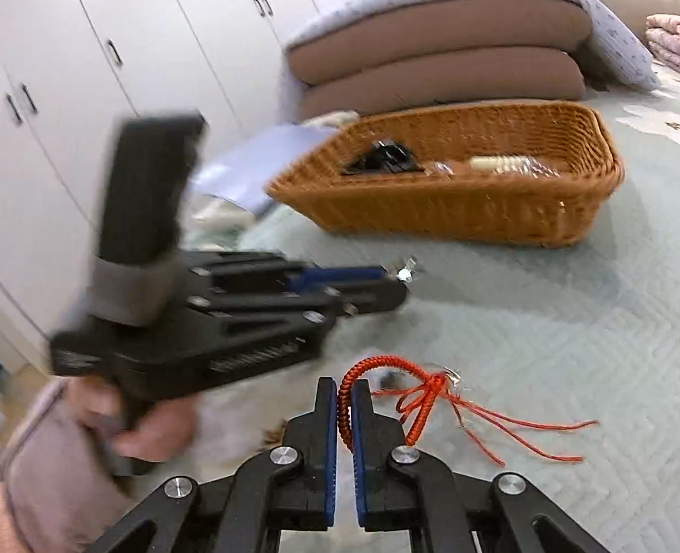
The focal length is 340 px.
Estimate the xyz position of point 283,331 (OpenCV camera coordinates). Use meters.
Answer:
(-0.021, 0.021, 0.126)

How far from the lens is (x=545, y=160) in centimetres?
27.9

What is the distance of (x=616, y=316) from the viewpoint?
146 millimetres

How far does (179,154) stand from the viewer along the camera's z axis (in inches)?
3.83

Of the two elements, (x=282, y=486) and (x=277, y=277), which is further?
(x=277, y=277)

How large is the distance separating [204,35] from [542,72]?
132.7 cm

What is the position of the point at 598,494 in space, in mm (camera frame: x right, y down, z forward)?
(107, 87, 88)

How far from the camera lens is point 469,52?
0.504 metres

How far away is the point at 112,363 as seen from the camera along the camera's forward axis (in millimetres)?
108

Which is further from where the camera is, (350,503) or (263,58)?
(263,58)

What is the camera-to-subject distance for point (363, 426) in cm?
9.1

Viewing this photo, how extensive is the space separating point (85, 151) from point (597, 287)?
1.266 metres

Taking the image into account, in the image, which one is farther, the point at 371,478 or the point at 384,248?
the point at 384,248

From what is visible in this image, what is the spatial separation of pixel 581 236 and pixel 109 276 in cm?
26.2

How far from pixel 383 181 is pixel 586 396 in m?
0.179

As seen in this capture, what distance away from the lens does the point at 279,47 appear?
145.5cm

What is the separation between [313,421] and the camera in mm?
93
